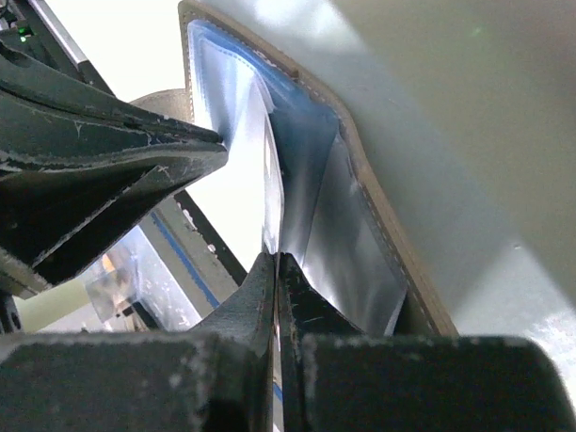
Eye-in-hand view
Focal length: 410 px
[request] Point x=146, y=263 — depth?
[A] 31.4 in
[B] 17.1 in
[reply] [B] 17.1 in
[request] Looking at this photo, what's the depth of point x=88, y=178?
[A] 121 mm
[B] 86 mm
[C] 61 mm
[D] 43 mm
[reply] [A] 121 mm
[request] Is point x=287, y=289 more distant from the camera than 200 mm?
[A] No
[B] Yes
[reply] [A] No
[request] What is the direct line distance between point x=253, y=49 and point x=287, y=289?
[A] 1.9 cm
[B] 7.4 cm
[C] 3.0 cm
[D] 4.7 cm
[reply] [B] 7.4 cm
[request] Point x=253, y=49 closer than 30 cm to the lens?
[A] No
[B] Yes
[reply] [B] Yes
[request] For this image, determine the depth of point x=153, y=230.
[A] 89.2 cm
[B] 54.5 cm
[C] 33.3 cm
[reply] [C] 33.3 cm
